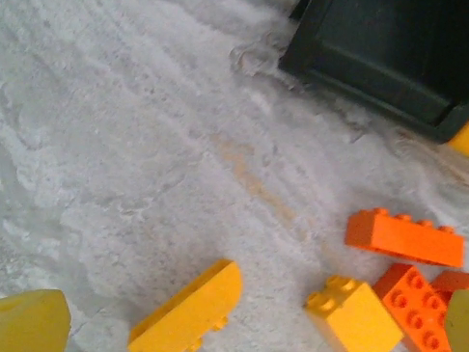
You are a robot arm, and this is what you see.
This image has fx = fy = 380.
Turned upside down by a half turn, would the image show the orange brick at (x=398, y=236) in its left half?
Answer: yes
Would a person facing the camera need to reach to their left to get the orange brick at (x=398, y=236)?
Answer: yes
